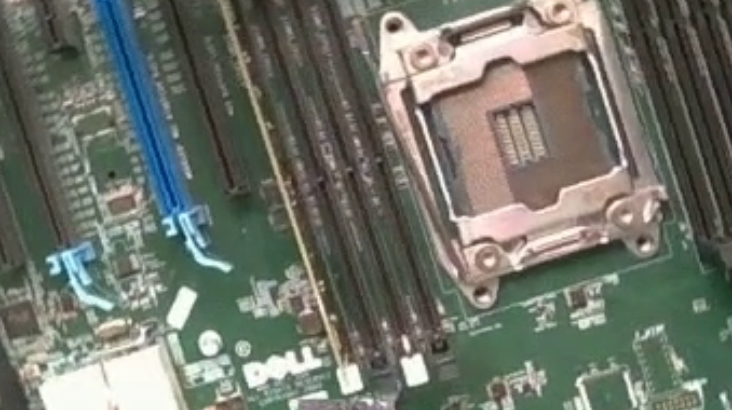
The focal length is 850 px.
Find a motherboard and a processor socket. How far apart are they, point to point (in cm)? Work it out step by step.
Motherboard: at (368, 76), depth ≈ 28.6 cm
Processor socket: at (510, 104), depth ≈ 28.1 cm
Difference across the image ≈ 4.8 cm
Depth difference = 28.6 − 28.1 = 0.5 cm
Distance = √(difference across the image² + depth difference²) = √(4.8² + 0.5²) = 4.8 cm
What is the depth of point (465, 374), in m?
0.288
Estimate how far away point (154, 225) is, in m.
0.293
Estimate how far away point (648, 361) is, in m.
0.284
